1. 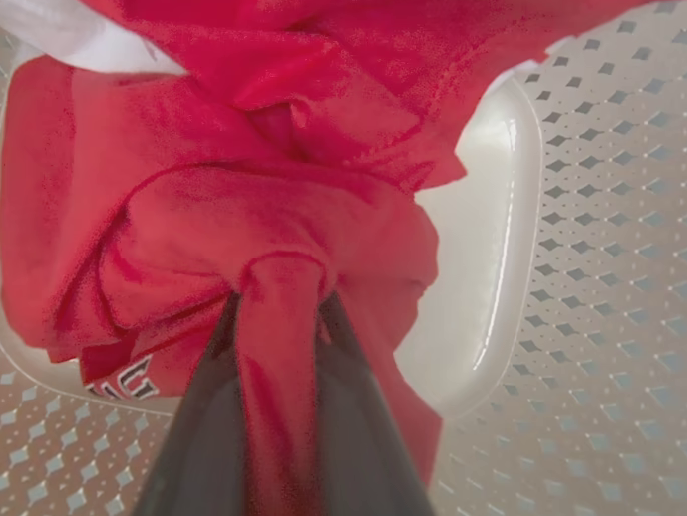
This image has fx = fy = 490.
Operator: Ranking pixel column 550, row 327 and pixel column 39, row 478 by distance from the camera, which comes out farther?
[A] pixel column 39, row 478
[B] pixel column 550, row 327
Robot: [B] pixel column 550, row 327
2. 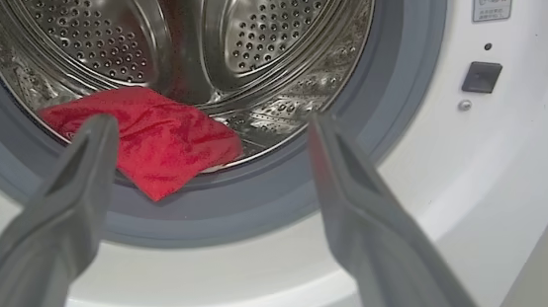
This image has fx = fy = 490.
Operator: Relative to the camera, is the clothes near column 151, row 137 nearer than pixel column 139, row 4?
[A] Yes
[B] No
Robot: [A] Yes
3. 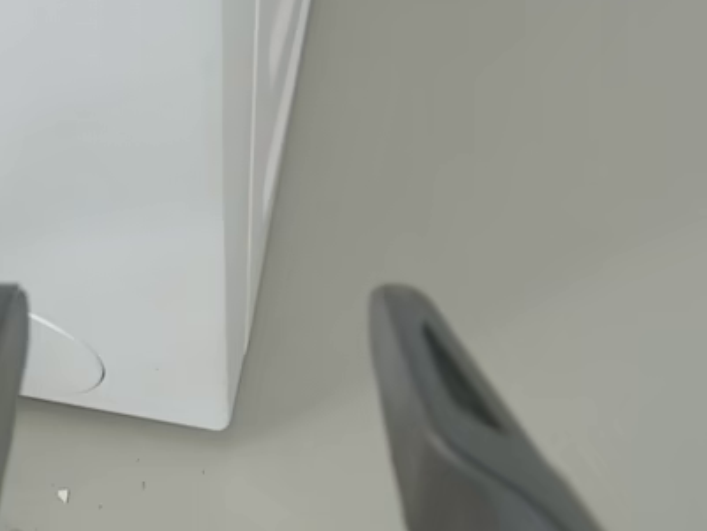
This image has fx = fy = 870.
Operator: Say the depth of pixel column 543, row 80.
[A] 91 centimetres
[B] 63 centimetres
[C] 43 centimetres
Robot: [B] 63 centimetres
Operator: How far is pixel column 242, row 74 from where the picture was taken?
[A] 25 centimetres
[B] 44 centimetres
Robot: [A] 25 centimetres
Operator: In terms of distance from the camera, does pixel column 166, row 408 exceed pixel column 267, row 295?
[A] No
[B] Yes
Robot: [A] No
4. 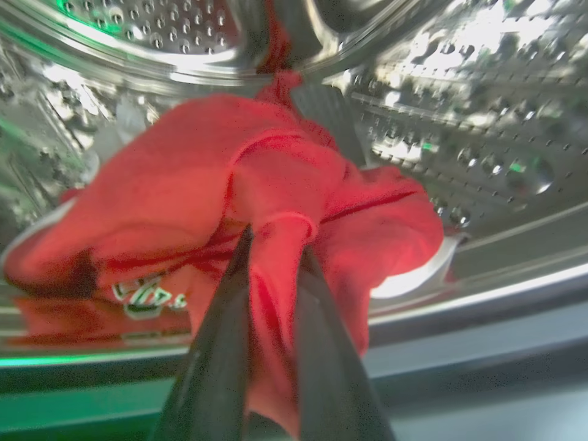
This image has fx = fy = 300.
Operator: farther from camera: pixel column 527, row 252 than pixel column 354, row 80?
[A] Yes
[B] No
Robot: [B] No
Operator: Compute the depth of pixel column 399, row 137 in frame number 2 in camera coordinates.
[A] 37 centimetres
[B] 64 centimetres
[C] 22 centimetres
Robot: [A] 37 centimetres
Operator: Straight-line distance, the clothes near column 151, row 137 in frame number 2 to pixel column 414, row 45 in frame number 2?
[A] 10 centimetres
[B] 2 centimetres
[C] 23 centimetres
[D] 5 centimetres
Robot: [C] 23 centimetres
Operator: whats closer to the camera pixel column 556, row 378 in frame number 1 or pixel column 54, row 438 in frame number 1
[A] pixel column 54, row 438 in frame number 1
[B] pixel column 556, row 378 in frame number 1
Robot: [A] pixel column 54, row 438 in frame number 1
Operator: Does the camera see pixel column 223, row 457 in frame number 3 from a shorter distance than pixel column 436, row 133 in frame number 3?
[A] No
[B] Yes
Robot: [B] Yes
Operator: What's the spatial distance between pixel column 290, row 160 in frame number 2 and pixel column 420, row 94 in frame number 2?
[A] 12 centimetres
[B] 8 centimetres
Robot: [A] 12 centimetres
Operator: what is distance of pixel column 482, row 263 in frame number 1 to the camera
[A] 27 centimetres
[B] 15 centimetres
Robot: [A] 27 centimetres
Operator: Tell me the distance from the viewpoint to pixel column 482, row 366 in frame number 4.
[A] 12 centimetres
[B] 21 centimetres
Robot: [A] 12 centimetres
